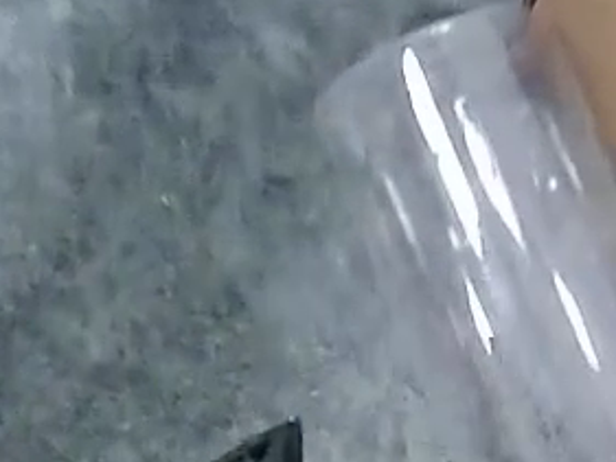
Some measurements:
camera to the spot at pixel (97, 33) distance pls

Its depth is about 207 millimeters.

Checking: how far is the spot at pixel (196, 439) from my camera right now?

Depth: 186 millimeters.

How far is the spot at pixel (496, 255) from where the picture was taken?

183 millimeters, roughly.

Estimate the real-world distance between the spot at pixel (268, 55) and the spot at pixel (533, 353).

Roughly 80 millimeters.

